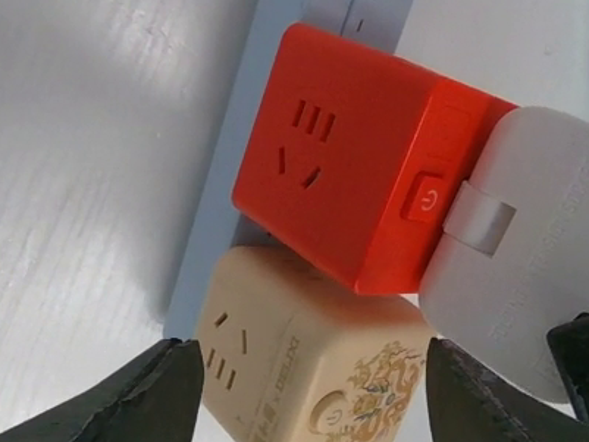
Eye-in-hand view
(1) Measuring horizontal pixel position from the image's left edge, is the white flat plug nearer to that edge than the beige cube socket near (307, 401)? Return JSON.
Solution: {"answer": "no"}
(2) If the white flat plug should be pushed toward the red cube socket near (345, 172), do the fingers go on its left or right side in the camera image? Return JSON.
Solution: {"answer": "right"}
